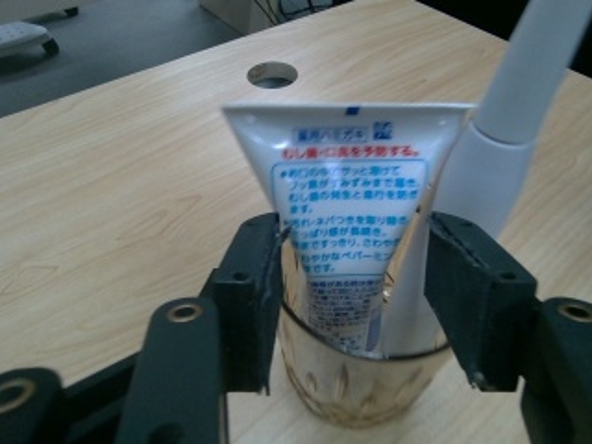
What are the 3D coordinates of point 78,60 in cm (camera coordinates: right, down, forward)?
(-79.7, -59.5, 150.0)

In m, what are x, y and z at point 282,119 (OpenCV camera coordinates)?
(-0.003, -0.025, 0.098)

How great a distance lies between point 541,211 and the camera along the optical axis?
0.902ft

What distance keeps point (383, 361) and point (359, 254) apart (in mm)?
31

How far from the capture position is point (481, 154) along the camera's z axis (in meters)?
0.110

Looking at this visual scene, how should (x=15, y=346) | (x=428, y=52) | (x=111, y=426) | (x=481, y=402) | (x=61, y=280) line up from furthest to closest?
(x=428, y=52)
(x=61, y=280)
(x=15, y=346)
(x=481, y=402)
(x=111, y=426)

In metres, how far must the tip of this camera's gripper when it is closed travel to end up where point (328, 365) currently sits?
0.039

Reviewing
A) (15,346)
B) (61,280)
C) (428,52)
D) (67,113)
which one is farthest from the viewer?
(428,52)

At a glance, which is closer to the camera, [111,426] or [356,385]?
[111,426]

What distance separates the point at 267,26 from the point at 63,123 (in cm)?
137.9

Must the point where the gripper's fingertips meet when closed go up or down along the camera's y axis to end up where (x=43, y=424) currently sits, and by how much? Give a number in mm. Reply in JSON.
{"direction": "down", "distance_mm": 18}

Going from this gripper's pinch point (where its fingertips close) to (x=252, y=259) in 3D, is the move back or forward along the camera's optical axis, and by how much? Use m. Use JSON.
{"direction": "back", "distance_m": 0.033}

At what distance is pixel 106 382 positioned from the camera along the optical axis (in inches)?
2.56

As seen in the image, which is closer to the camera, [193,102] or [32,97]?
[193,102]

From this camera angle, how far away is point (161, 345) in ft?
0.201

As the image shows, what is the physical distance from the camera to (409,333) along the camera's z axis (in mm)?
151

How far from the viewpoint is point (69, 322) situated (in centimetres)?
23.0

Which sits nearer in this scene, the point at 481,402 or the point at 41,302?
the point at 481,402

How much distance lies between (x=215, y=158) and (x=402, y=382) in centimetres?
23.3

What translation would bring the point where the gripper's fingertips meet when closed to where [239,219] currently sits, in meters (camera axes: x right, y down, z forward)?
(-0.053, -0.009, 0.163)

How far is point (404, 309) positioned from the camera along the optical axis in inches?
5.67

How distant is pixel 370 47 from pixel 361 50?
1.3 centimetres

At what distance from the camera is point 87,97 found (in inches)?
14.61

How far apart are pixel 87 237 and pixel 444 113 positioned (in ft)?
0.810

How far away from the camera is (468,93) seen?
1.207 feet

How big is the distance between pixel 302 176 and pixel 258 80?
0.315m

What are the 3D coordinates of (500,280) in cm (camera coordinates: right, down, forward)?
(3.6, 1.0, 6.9)
